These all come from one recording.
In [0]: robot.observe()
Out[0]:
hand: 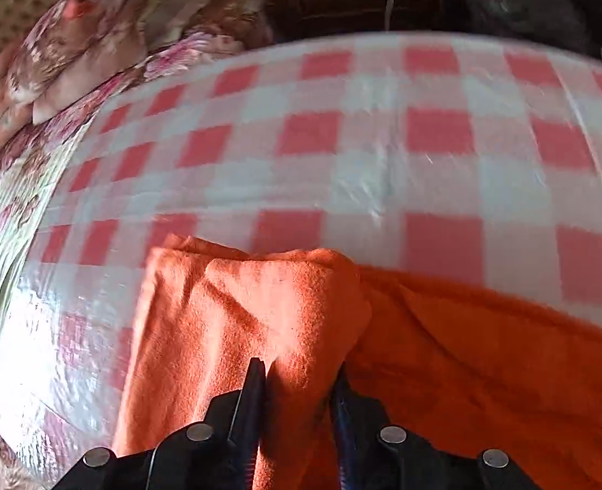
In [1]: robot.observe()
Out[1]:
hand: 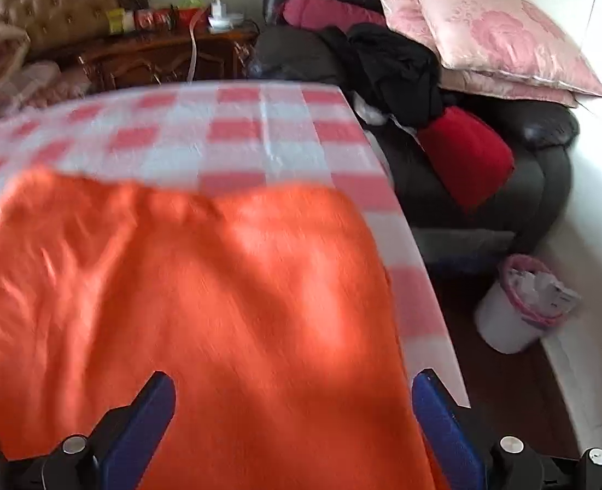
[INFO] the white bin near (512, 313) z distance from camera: 75.9 cm
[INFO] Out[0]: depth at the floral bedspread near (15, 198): 81.8 cm
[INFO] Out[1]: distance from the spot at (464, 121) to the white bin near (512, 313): 51.4 cm
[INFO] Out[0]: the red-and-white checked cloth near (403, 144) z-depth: 26.0 cm
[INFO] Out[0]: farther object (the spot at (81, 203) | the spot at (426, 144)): the spot at (81, 203)
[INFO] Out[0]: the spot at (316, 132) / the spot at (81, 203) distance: 32.0 cm
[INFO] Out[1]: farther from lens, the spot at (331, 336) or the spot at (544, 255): the spot at (544, 255)
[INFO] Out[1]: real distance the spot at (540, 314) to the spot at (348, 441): 83.8 cm
